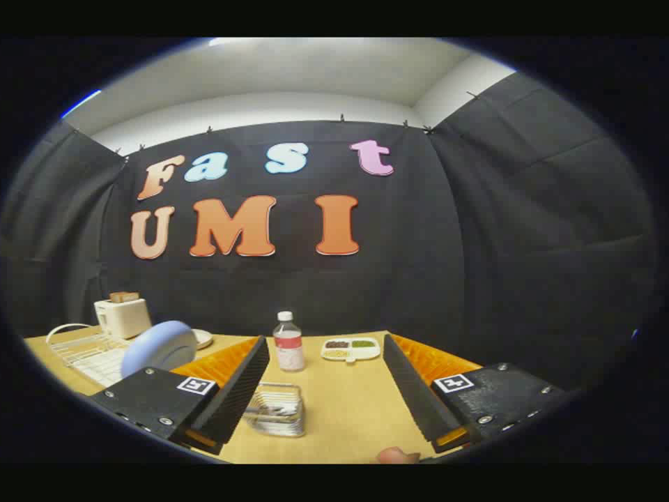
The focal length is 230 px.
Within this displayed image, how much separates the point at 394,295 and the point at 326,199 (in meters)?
0.50

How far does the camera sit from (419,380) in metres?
0.08

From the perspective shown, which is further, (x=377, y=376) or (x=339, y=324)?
(x=339, y=324)

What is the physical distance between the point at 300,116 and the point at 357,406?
137.3 centimetres

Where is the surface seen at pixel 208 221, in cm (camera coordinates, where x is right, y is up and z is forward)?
(-49.2, 14.0, 79.7)

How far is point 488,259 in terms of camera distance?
72.7 cm

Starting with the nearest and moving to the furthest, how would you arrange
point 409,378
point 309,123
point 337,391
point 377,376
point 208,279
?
point 409,378, point 337,391, point 377,376, point 208,279, point 309,123

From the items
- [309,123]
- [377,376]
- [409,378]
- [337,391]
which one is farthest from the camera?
[309,123]

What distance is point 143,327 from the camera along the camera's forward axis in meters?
0.56

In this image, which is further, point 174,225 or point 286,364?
point 174,225

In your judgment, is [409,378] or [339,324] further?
[339,324]

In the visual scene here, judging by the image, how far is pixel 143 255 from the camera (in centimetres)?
75.1

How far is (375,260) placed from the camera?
839 mm

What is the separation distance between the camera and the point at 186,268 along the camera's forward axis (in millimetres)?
766

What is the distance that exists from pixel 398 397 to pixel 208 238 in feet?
2.79

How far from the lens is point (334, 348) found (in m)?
0.58

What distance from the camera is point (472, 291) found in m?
0.80

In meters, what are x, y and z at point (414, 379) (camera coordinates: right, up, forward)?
(0.039, -0.067, 0.085)

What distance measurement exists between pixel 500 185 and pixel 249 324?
3.628ft

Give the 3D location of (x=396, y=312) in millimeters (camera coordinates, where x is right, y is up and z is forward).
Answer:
(241, -270, 829)

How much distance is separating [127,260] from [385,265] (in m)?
1.15

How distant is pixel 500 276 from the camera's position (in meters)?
0.67

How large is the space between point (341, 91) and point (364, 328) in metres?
1.54
